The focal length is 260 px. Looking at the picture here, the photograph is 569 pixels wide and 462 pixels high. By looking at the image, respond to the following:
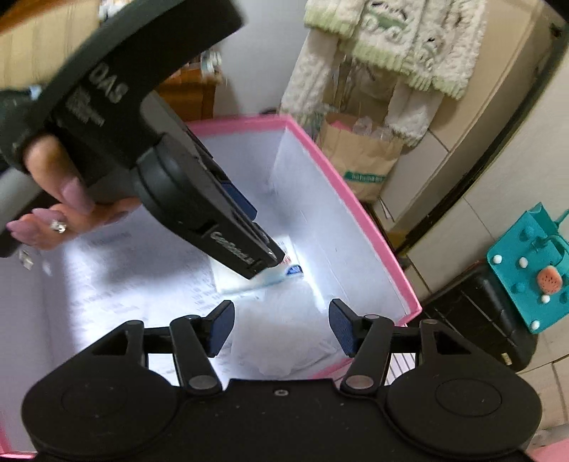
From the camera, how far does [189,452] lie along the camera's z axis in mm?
34

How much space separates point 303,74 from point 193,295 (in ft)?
2.30

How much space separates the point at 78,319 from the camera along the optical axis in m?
0.19

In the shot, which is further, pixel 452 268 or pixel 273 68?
pixel 273 68

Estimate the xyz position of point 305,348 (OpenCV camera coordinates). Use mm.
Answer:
(23, 92, 230)

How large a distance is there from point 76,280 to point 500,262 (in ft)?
2.77

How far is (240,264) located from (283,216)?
0.16 metres

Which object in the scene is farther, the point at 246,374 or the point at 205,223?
the point at 246,374

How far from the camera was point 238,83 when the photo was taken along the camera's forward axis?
3.722 ft

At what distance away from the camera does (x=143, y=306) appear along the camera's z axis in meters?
0.22

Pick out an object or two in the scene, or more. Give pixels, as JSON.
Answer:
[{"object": "white mesh puff", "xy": [284, 326]}]

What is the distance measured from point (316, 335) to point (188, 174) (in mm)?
196

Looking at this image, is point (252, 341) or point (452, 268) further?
point (452, 268)

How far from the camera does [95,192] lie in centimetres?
10.6

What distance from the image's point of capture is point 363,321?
10.5 cm

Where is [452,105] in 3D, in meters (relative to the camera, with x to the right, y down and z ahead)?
(0.637, -0.528, 0.719)

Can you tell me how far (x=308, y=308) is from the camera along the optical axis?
0.25 metres

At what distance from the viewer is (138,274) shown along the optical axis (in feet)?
0.76
